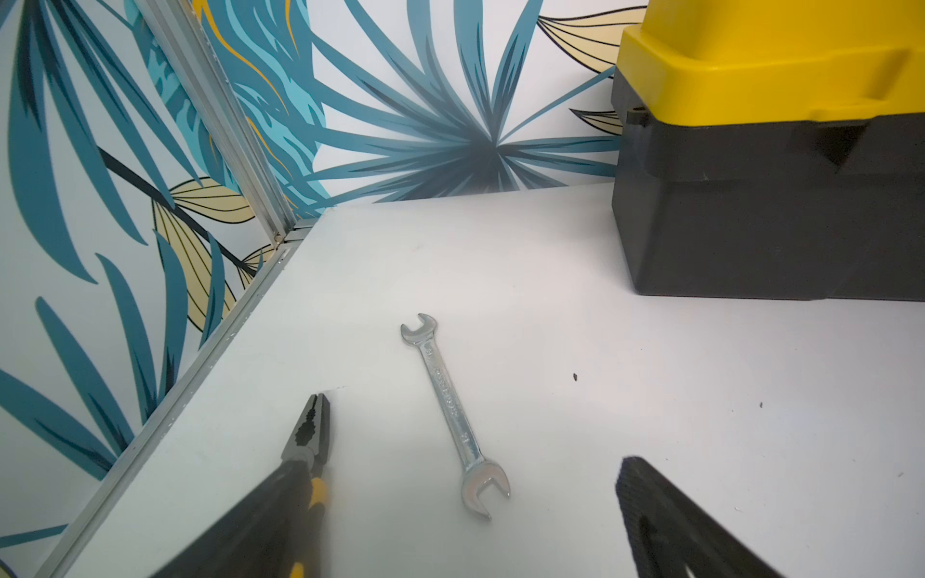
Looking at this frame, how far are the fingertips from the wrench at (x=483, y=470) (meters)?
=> 0.100 m.
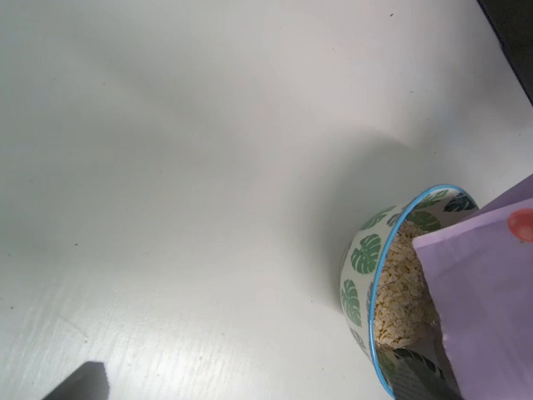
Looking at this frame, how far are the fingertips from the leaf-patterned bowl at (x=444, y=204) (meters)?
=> 0.160 m.
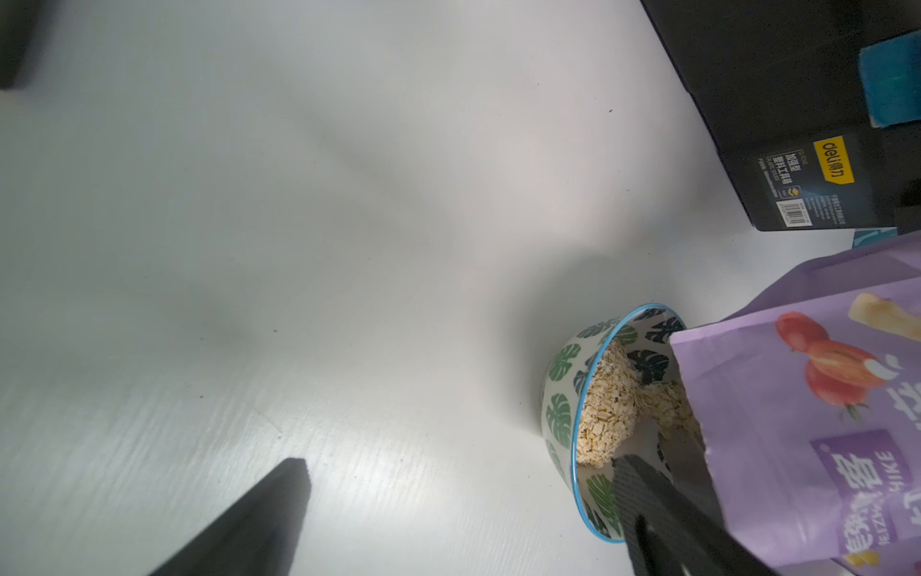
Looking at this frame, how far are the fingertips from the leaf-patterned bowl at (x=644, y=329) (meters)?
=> 0.157 m.
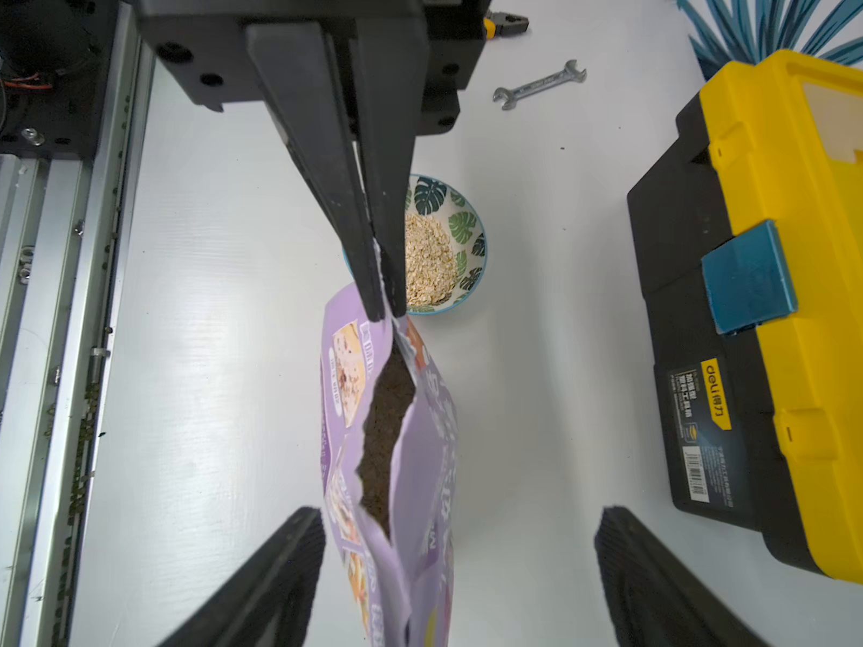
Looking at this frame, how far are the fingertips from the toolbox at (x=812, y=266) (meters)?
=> 0.283 m.
